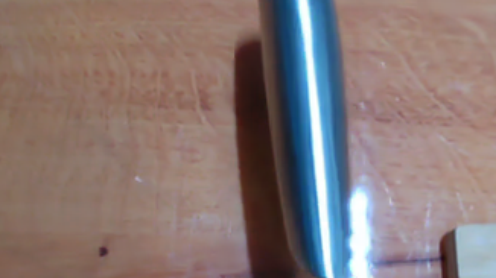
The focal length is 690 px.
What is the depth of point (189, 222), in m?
0.299
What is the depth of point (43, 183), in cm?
30.7
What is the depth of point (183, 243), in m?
0.298
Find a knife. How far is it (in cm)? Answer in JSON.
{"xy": [300, 37], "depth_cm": 21.7}
